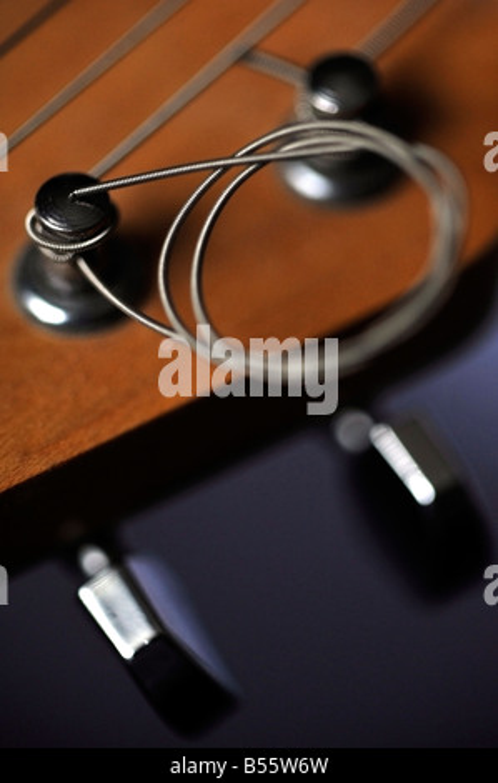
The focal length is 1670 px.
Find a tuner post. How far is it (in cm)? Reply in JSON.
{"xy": [60, 254], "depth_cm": 21.7}
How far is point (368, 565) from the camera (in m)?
0.26
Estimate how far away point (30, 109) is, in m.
0.25
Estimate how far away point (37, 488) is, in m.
0.22
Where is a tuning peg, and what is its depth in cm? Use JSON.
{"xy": [157, 638], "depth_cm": 21.9}
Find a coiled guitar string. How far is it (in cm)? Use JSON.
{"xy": [250, 164], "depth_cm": 20.4}
